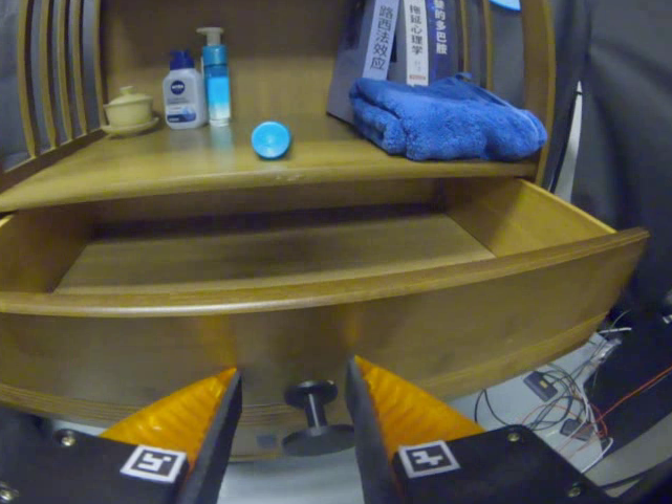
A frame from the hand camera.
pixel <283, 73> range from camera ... 49.7cm.
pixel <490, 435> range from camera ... 7.5cm.
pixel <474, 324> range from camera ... 16.1cm.
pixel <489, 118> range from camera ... 26.1cm.
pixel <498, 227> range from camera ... 36.1cm.
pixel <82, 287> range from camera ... 28.5cm.
